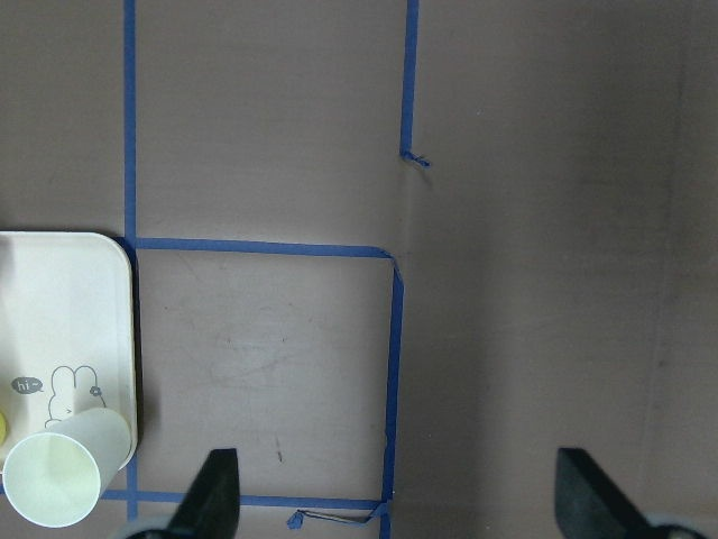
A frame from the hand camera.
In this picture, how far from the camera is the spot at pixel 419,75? 448mm
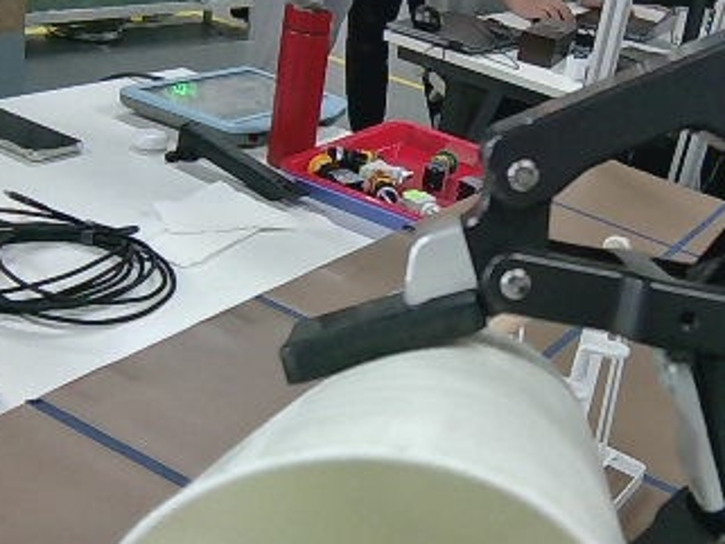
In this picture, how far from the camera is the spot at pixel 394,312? 186mm
